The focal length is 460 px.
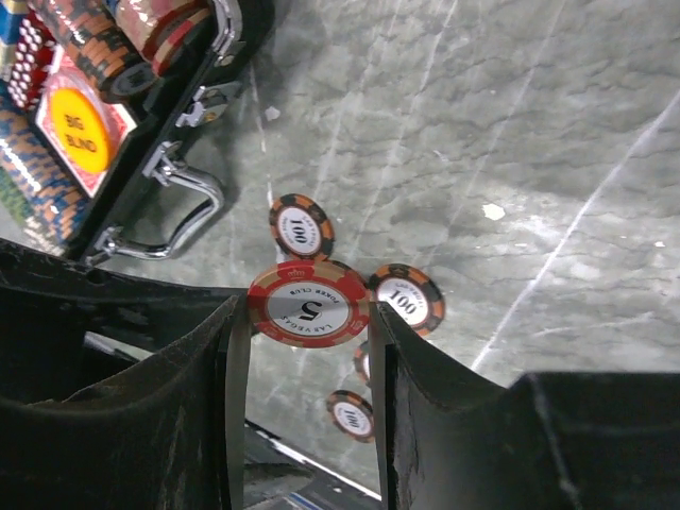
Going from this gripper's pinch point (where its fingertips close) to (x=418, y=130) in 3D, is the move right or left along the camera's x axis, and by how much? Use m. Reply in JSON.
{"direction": "right", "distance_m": 0.040}

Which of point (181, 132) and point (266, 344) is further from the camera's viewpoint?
point (266, 344)

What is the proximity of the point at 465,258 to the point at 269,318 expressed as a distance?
9.3cm

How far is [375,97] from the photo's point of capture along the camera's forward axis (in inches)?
7.37

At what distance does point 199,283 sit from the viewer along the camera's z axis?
0.326 metres

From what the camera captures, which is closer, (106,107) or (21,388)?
(21,388)

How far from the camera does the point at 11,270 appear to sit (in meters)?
0.169

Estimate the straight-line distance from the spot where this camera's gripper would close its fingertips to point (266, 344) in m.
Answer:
0.177

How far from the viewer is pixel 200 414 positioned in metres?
0.079

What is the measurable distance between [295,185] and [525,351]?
5.23 inches

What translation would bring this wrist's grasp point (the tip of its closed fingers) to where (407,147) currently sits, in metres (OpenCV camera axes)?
(0.036, -0.062, 0.040)

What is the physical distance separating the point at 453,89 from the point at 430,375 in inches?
4.81

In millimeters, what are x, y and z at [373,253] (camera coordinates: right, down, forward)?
(16, -1, 225)

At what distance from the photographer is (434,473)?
5.6cm

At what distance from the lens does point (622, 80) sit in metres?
0.141

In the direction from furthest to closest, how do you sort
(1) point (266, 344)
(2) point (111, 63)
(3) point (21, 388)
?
1. (1) point (266, 344)
2. (2) point (111, 63)
3. (3) point (21, 388)

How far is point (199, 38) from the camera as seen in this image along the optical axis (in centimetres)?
17.2

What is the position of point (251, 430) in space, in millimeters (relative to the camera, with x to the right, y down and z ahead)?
(-75, 148, 386)

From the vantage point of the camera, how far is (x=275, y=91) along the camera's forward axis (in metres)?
0.213

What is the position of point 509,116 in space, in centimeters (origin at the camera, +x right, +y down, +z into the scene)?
(6.0, -4.9, 16.3)

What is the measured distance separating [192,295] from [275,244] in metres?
0.085

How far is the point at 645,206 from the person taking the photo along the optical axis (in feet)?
0.501

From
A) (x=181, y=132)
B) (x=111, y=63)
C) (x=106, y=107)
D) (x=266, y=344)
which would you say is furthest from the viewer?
(x=266, y=344)

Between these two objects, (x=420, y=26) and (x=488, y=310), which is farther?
(x=488, y=310)

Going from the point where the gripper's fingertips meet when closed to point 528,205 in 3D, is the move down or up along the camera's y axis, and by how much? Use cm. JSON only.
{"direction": "up", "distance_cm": 3.6}

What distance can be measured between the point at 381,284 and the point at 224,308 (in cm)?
11.1

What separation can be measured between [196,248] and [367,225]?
14.0 centimetres
